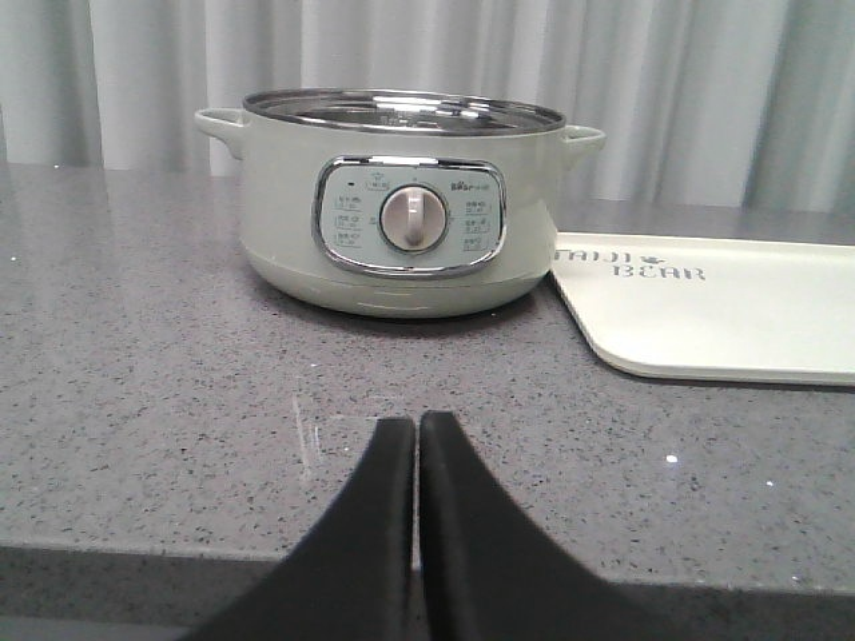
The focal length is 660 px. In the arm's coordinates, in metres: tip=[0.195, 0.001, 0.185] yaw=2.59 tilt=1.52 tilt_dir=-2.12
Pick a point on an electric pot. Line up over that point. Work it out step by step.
Electric pot: at (402, 274)
Spot straight below the gripper: below the image
Gap right in the image ≈ 0.003 m
Gap up in the image ≈ 0.274 m
Image right, in the arm's axes = (cos(yaw), sin(yaw)) = (cos(2.59), sin(2.59)) = (-0.852, 0.524)
Image up, in the arm's axes = (-sin(yaw), cos(yaw)) = (-0.524, -0.852)
Move = gap right × image right + gap up × image up = 0.003 × (-0.852, 0.524) + 0.274 × (-0.524, -0.852) = (-0.146, -0.232) m
Target = tip + move = (0.195, 0.001) + (-0.146, -0.232) = (0.049, -0.231) m
Length of the move = √((-0.146)² + (-0.232)²) = 0.274 m
Lined up before moving (within 0.02 m)? 0.274 ≥ 0.02, so no
